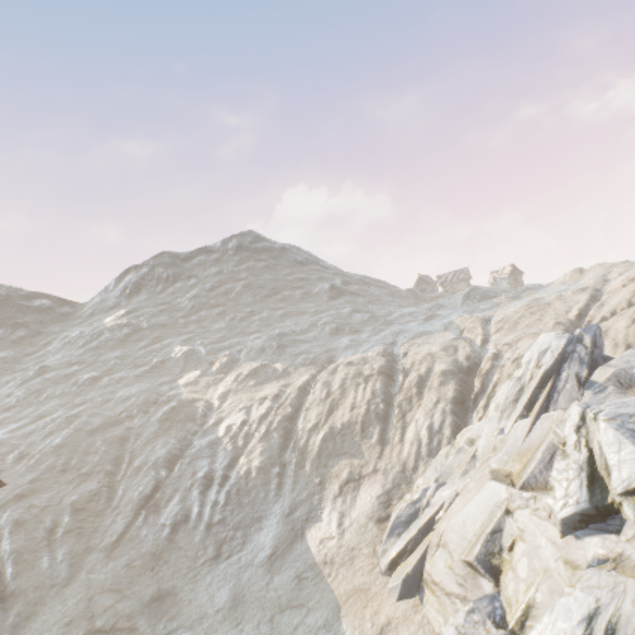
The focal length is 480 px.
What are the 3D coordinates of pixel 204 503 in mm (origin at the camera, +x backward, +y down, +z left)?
(-36365, 14846, 8837)

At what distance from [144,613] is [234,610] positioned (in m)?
5.96

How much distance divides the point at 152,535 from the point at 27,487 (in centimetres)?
1583

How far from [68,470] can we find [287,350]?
30870 millimetres

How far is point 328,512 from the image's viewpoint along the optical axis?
3237 centimetres

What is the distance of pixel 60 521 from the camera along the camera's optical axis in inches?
1462

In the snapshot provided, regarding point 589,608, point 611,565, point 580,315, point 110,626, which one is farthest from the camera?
point 580,315

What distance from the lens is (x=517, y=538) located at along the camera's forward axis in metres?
19.5

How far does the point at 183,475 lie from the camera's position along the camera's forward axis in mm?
40158

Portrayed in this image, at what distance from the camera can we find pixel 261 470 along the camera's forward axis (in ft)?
125

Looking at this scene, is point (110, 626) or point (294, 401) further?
point (294, 401)

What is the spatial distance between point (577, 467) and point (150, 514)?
30.6 meters

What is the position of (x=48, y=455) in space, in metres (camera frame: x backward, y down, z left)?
(-46.76, 14.10, 26.82)

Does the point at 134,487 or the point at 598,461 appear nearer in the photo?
the point at 598,461

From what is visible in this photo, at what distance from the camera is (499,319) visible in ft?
170

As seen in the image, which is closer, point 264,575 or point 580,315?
point 264,575

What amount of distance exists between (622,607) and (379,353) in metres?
40.3

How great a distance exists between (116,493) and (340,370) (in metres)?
24.5

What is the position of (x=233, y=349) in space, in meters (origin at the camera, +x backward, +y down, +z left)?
(-72.69, 5.34, 12.72)

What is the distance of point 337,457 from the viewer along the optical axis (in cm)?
3772

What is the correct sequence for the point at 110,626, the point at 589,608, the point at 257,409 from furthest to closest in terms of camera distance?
the point at 257,409, the point at 110,626, the point at 589,608

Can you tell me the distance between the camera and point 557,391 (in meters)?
23.8

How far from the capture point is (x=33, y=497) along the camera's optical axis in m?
40.4
